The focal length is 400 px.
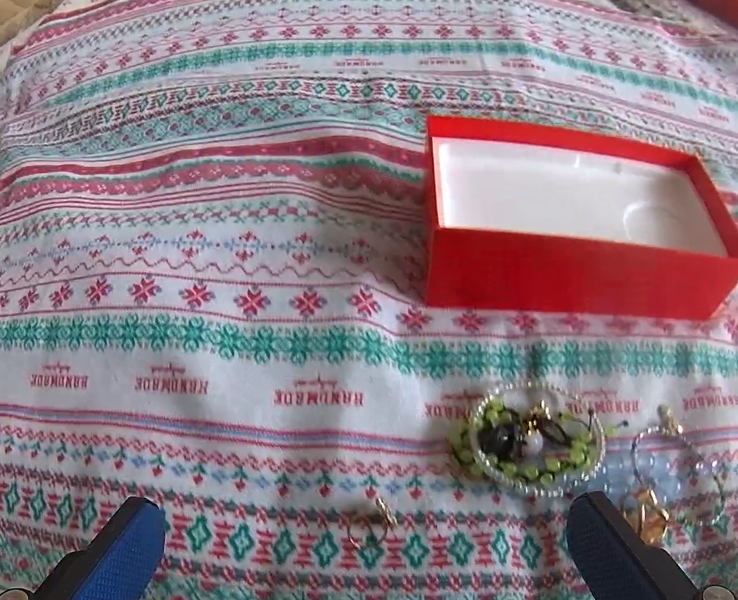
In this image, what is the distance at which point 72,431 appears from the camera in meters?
0.198

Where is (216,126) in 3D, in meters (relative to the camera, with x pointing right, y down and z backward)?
(-0.115, -0.135, -0.330)

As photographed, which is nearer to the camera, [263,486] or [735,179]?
[263,486]

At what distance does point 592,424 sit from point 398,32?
0.388m

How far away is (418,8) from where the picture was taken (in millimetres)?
417

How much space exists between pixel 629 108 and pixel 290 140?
0.312 m

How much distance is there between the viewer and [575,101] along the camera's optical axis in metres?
0.360

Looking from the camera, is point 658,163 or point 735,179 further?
point 735,179

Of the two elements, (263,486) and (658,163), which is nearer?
(263,486)

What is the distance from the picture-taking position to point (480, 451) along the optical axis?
7.71 inches

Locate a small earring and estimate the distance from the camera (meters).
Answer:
(371, 522), 0.181 meters

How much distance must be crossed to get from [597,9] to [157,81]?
49.0 centimetres

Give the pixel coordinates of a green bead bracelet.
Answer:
(536, 449)

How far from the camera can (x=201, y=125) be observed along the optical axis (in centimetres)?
33.2

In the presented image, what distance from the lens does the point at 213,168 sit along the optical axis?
29.7 cm

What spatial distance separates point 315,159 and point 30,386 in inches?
9.09

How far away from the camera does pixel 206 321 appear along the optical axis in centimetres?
22.9

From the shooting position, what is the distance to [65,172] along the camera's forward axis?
307 millimetres

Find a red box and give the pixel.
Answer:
(573,268)

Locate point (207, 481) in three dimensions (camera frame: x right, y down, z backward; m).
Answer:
(-0.073, 0.080, -0.190)
